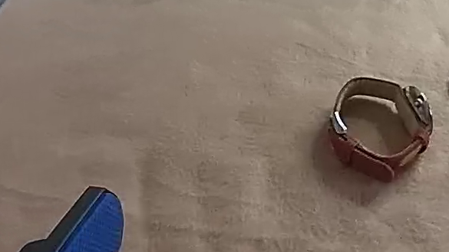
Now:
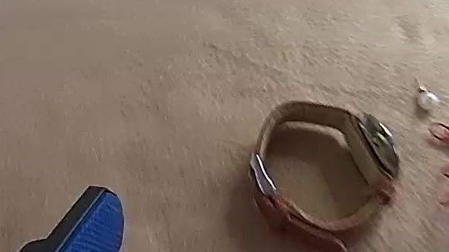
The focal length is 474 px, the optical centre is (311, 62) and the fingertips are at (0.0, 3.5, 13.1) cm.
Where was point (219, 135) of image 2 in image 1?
[308, 103]
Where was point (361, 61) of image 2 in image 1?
[410, 57]
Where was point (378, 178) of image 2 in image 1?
[418, 129]
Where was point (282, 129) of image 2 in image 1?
[351, 99]
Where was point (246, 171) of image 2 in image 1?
[326, 123]
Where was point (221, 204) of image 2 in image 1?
[308, 145]
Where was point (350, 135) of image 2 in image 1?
[399, 102]
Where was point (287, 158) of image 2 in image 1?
[354, 117]
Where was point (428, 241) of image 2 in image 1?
out of view
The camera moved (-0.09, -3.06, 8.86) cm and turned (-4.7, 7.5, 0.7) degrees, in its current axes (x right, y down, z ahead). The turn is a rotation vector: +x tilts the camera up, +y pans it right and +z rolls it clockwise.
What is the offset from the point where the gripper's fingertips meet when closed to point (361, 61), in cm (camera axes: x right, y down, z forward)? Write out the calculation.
Same point in image 1: (410, 57)
Lens distortion: small
With the camera's turn undone = (410, 57) rotated by (4.7, -7.5, -0.7) degrees = (347, 18)
Parallax in y = 18 - 61 = -43 px
Pixels from centre = 18 - 62 = -44 px
Depth = (focal length · move down - pixels from centre · move ahead) / parallax = (474 · (-3.06) - (-44) · 8.86) / (-43) = (-1450.44 - (-389.84)) / (-43) = -1060.6 / (-43) = 24.7 cm
Right of the camera = (x - centre x) · depth / focal length = (361 - 311) · 24.7 / 474 = 2.6 cm
Down from the camera = (y - centre y) · depth / focal length = (61 - 62) · 24.7 / 474 = -0.1 cm
From the fingertips = (right, down, depth) - fingertips = (2.6, -0.1, 24.7) - (0.0, 3.5, 13.1) = (2.6, -3.6, 11.6) cm
Would closing now pinch that exact spot? no
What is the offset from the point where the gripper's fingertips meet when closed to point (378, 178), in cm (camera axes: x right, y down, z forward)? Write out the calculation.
Same point in image 1: (418, 129)
Lens distortion: small
With the camera's turn undone = (418, 129) rotated by (4.7, -7.5, -0.7) degrees = (354, 88)
Parallax in y = 88 - 178 = -90 px
Pixels from centre = 88 - 62 = 26 px
Depth = (focal length · move down - pixels from centre · move ahead) / parallax = (474 · (-3.06) - 26 · 8.86) / (-90) = (-1450.44 - 230.36) / (-90) = -1680.8 / (-90) = 18.7 cm
Right of the camera ≈ 2.7 cm
Down from the camera ≈ 4.8 cm
From the fingertips = (right, down, depth) - fingertips = (2.7, 4.8, 18.7) - (0.0, 3.5, 13.1) = (2.7, 1.3, 5.6) cm
Would closing now pinch that exact spot? no
